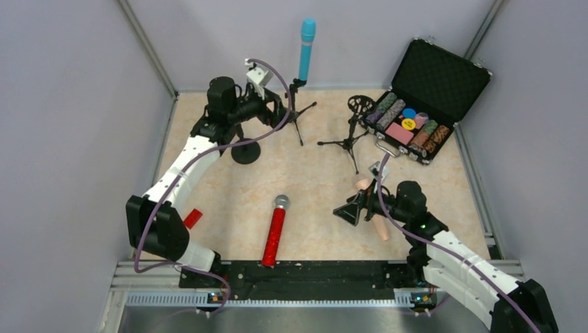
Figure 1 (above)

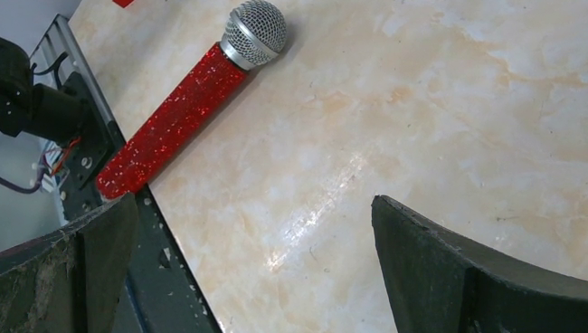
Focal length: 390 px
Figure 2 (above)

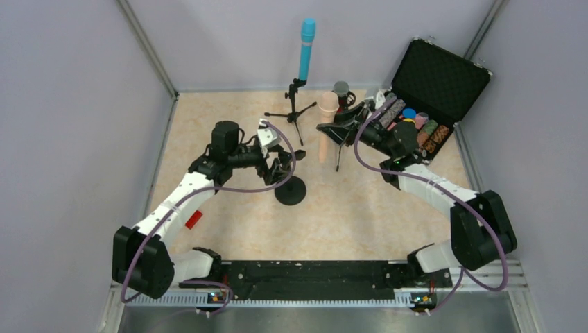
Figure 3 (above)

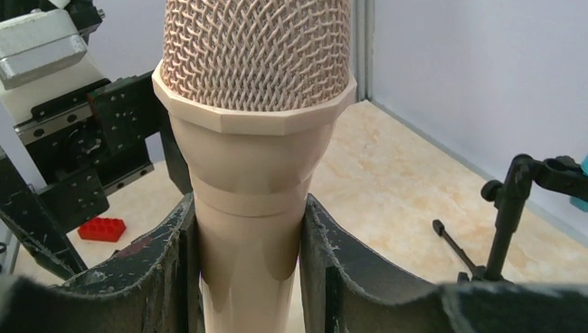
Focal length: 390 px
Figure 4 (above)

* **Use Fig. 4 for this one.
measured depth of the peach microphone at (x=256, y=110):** 9 centimetres
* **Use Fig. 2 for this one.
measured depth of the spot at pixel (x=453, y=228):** 22 centimetres
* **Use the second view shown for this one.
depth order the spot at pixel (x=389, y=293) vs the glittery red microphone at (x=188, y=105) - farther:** the glittery red microphone at (x=188, y=105)
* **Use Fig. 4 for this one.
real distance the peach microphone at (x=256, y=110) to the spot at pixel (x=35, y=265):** 61 centimetres
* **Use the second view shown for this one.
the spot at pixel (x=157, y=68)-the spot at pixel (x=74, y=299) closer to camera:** the spot at pixel (x=74, y=299)
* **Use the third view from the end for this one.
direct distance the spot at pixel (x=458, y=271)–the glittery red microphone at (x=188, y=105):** 28 centimetres
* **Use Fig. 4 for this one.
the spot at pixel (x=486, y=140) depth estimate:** 64 centimetres
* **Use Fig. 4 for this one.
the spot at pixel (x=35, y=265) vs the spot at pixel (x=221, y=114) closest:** the spot at pixel (x=221, y=114)
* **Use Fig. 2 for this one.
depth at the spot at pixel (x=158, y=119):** 34 centimetres
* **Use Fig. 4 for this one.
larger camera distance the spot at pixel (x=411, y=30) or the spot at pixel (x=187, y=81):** the spot at pixel (x=411, y=30)
